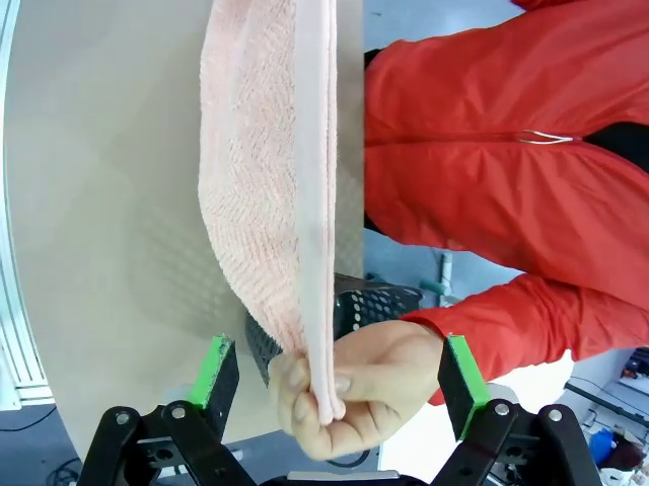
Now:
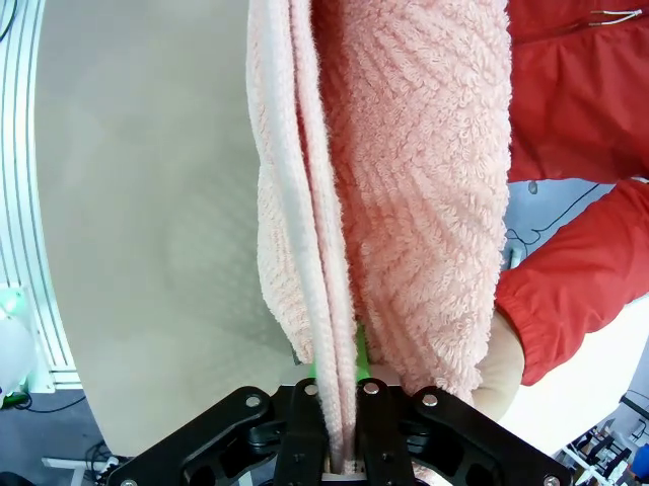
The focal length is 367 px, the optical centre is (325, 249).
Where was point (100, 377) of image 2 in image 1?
[70, 384]
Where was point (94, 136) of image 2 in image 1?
[61, 151]
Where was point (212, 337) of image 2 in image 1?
[173, 338]
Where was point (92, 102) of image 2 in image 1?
[59, 120]
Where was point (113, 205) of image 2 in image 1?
[78, 216]
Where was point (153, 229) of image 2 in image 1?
[116, 238]
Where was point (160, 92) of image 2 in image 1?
[122, 111]
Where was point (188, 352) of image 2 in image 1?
[151, 354]
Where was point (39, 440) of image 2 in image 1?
[0, 470]
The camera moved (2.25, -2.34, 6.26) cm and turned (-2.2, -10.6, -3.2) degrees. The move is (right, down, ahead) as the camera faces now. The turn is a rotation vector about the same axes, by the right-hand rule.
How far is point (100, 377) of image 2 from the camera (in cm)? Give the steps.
Same point in image 1: (70, 384)
Lens distortion: too large to triangulate
Estimated depth ≈ 49.0 cm
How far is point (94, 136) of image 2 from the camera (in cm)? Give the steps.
Same point in image 1: (61, 151)
Lens distortion: too large to triangulate
Estimated depth ≈ 40.8 cm
